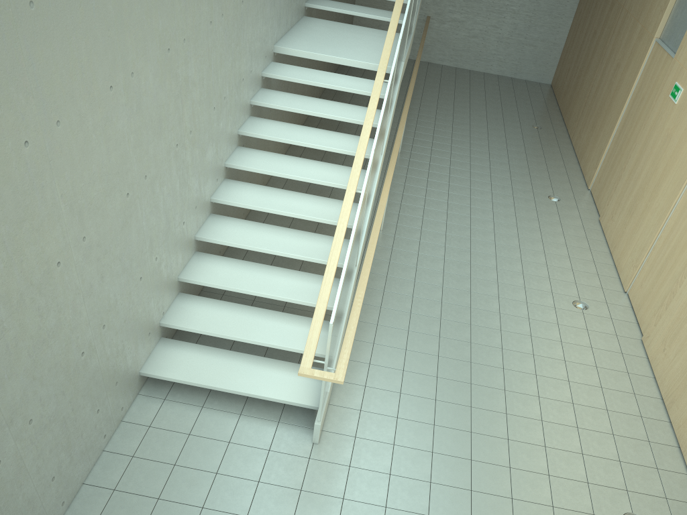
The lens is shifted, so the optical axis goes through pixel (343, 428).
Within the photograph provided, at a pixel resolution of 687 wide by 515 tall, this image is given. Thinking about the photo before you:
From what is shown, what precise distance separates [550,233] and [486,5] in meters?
7.87

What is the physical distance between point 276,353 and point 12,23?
312 cm

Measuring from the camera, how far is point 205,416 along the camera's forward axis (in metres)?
4.66

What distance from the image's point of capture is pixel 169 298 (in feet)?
16.5

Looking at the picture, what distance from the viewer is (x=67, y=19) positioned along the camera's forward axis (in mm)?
2889

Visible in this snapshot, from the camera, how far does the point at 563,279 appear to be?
6.93 m

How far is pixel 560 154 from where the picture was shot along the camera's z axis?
392 inches

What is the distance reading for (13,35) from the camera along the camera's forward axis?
8.33ft

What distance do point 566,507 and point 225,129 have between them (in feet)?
15.6

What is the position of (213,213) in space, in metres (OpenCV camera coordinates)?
(-1.32, -2.17, 5.76)

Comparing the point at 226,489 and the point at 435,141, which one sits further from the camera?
the point at 435,141

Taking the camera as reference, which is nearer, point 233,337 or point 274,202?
point 233,337

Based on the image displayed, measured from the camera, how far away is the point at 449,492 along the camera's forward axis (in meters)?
4.42

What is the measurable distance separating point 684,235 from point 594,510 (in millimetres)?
3285

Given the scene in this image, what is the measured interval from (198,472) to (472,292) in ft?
12.7

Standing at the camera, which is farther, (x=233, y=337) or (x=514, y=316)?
(x=514, y=316)

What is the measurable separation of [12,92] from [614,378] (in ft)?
17.5

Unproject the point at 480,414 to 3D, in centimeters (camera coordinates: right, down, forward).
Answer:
(122, -12, 507)

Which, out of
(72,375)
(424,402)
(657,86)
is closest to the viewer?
(72,375)

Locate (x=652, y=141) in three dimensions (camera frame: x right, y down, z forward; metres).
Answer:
(3.76, -3.48, 6.93)

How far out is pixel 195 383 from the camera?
4.68 meters

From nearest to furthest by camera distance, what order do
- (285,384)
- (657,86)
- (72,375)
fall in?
1. (72,375)
2. (285,384)
3. (657,86)

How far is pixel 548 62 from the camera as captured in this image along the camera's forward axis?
12797mm
